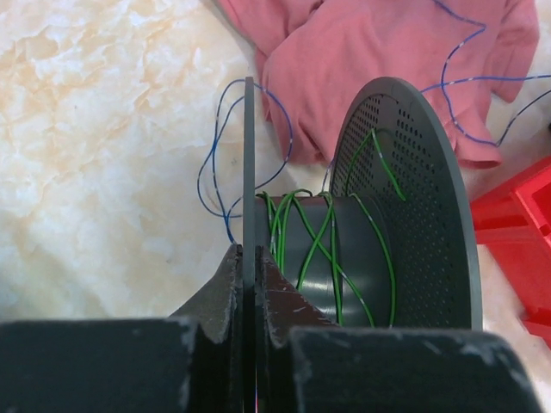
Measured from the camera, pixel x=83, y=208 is 0.302 meters away.
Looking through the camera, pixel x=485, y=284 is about 0.343 meters away.
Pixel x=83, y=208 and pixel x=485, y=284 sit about 0.357 meters from each other.
